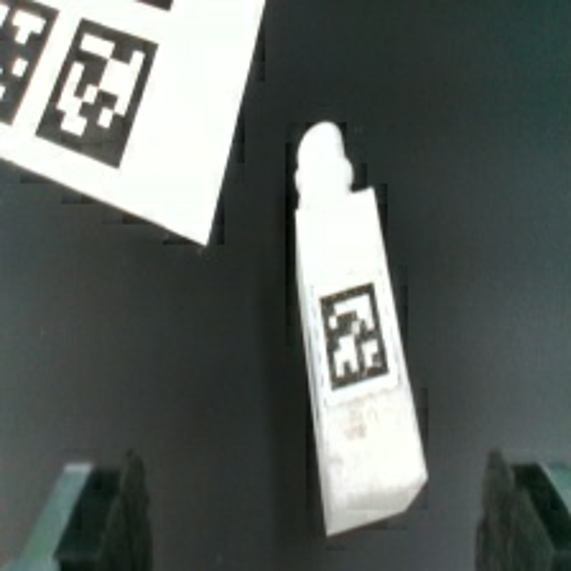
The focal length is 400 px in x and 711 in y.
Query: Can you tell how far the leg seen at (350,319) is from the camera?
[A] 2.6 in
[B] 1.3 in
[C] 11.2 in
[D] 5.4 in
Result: [D]
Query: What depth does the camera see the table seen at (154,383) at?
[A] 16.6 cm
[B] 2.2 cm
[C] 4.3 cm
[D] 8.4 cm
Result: [A]
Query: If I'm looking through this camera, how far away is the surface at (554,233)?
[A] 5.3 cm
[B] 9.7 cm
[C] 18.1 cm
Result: [C]
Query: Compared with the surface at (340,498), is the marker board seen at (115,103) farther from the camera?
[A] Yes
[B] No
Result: [A]
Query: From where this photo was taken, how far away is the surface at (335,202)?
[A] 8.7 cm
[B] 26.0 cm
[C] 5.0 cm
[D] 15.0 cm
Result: [D]
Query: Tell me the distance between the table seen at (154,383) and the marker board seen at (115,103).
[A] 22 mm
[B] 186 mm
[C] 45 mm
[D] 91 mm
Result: [D]
